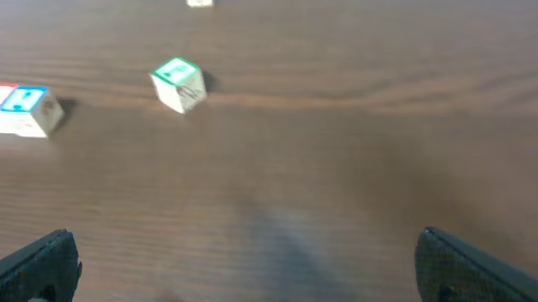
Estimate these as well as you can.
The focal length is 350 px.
Q1. Is the green-bordered cube seen at x=177, y=76 inside 12 cm of the manipulator's finger tips?
[A] Yes
[B] No
A1. [B]

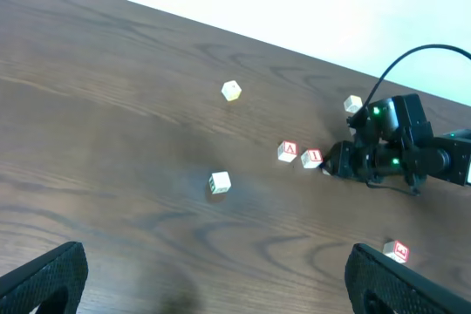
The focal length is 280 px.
Q2. Is the block seen at x=221, y=183 inside 84 cm of the manipulator's finger tips?
[A] Yes
[B] No
A2. [A]

